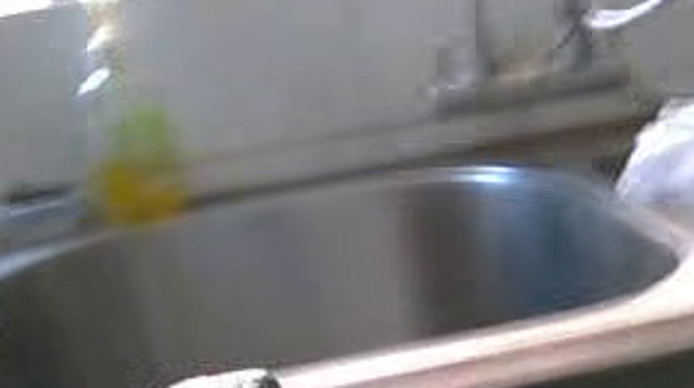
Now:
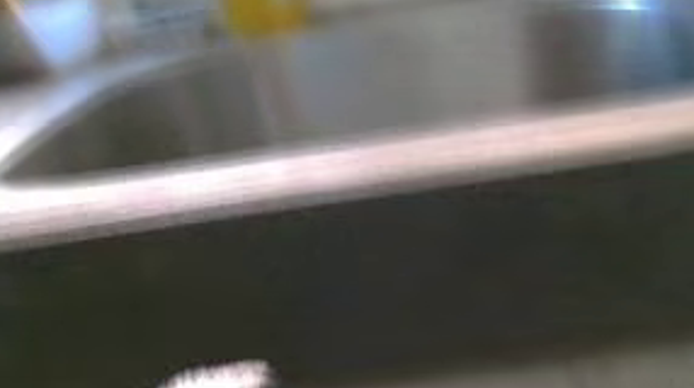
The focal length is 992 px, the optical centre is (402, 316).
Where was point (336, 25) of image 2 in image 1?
[214, 210]
